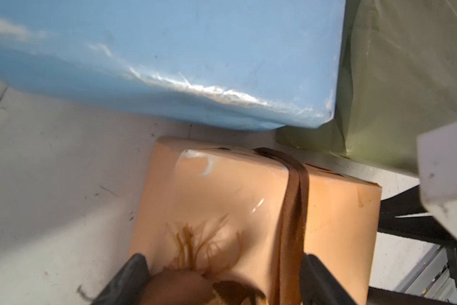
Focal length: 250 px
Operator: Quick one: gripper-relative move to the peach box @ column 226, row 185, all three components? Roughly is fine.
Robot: 0cm to the left, 3cm up, 1cm forward.
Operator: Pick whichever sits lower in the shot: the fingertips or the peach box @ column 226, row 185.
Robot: The fingertips.
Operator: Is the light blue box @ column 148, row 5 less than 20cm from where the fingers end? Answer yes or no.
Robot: Yes.
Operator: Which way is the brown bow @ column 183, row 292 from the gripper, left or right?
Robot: Left.
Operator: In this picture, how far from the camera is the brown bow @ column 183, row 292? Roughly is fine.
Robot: 8cm.
